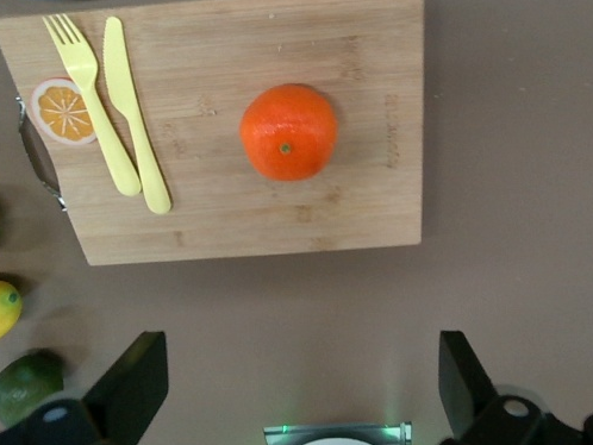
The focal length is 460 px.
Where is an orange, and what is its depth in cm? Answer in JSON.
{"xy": [288, 126], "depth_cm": 33.2}
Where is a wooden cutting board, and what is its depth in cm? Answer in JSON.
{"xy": [204, 57], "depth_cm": 36.3}
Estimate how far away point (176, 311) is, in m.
0.50
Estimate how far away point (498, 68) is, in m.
0.38
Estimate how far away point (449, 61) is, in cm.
38.0
